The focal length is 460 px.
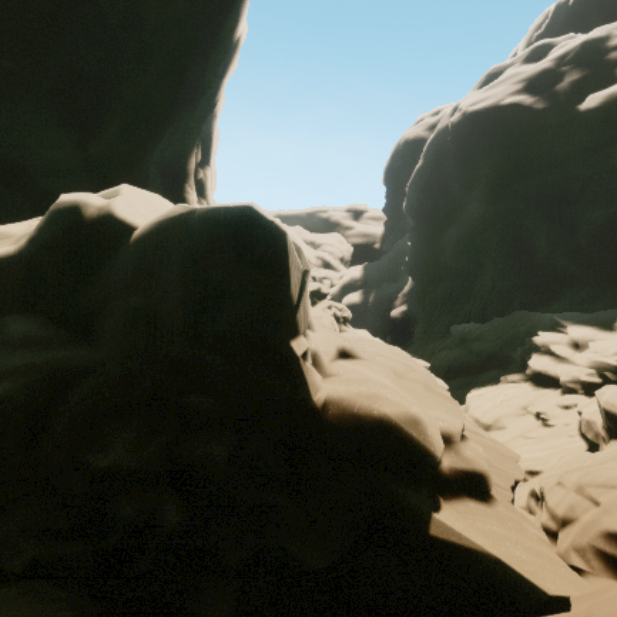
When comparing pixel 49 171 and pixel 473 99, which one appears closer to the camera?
pixel 49 171

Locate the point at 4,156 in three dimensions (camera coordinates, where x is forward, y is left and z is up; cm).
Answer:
(1959, 1287, 652)

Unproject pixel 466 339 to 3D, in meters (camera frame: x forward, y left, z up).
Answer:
(34.87, -12.24, -2.36)

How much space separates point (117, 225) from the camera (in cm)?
626

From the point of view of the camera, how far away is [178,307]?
512 cm

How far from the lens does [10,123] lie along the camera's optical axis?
18264 mm

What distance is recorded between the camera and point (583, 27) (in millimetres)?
56622

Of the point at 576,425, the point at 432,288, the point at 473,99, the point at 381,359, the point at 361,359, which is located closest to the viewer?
the point at 361,359

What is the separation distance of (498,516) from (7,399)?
575 centimetres

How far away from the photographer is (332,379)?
5.96 metres

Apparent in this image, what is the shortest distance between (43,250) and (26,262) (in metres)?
0.44

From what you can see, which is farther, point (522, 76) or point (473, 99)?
point (473, 99)

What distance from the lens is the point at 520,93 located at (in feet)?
138

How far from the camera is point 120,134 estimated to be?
2063 centimetres

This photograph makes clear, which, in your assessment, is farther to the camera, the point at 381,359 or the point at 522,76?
the point at 522,76

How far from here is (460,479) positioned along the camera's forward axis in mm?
5843

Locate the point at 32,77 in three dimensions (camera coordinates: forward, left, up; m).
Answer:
(16.97, 10.22, 8.59)

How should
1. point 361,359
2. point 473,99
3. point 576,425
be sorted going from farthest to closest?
point 473,99, point 576,425, point 361,359

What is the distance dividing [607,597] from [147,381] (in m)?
9.95

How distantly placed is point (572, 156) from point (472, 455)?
1496 inches

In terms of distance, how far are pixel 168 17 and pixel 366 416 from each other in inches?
807

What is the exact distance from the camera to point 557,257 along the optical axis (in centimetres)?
3401

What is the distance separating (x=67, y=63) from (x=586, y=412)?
23402mm
